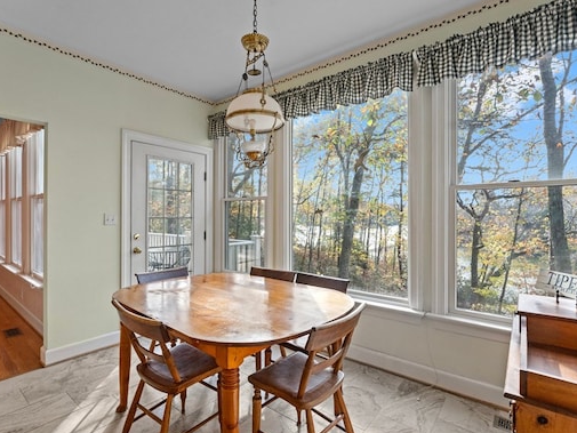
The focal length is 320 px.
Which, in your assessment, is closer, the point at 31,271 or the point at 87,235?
the point at 87,235

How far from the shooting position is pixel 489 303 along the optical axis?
226 centimetres

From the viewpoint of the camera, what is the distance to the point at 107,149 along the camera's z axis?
3.05 meters

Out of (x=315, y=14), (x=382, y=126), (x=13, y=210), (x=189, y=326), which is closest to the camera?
(x=189, y=326)

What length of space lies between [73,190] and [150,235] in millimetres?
858

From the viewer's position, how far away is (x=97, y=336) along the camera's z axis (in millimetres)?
2949

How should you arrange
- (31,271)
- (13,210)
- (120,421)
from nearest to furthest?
(120,421) → (31,271) → (13,210)

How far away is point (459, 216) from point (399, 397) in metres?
1.35

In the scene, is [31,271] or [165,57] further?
[31,271]

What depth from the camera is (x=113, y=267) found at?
10.1ft

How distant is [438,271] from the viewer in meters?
2.39

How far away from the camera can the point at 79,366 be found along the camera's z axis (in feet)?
8.56

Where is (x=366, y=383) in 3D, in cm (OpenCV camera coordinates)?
(58, 126, 241)

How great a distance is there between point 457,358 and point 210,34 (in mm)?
3028

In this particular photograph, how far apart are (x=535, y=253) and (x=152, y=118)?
3.55m

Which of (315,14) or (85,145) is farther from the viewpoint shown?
(85,145)

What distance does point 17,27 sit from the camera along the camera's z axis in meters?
2.43

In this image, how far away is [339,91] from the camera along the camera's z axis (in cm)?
281

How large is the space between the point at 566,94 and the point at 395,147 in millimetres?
1060

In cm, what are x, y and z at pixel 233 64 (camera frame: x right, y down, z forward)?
(-52, -142, 303)

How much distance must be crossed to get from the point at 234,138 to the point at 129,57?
1358 millimetres

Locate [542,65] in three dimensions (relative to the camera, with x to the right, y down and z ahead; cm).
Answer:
(161, -96, 212)

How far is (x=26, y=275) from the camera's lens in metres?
3.74
